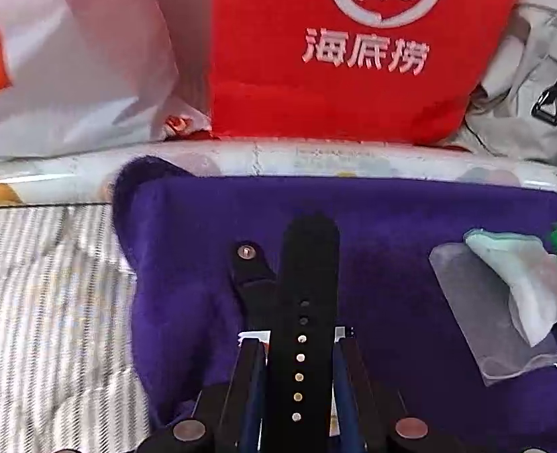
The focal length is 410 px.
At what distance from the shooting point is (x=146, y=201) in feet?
0.767

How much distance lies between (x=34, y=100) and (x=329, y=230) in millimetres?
197

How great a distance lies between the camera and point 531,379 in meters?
0.221

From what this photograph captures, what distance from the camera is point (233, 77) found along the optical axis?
0.961 feet

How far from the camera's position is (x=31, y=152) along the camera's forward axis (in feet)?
0.789

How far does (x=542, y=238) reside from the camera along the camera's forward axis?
293mm

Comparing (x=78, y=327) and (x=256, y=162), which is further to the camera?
(x=256, y=162)

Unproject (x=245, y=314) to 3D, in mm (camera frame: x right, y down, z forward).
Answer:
(-18, 49, 227)

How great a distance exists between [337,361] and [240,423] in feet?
0.121

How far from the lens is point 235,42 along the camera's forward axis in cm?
27.0

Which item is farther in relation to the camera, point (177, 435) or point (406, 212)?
point (406, 212)

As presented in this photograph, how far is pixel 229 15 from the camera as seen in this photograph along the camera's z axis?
0.830 ft

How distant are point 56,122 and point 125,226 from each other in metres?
0.086

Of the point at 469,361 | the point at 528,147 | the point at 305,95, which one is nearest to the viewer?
the point at 469,361

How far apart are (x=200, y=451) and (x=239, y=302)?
0.159 meters

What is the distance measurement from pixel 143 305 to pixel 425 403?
163mm

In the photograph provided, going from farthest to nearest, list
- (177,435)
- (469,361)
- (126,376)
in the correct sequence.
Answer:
(469,361)
(126,376)
(177,435)

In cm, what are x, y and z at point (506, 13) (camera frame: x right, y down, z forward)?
(17.6, -17.0, 25.8)

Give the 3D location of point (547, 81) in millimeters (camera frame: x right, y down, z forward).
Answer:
(256, -143, 318)

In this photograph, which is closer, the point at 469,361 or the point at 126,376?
the point at 126,376

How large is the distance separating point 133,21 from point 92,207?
0.131m

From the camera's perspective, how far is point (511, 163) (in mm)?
314

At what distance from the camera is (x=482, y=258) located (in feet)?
0.860
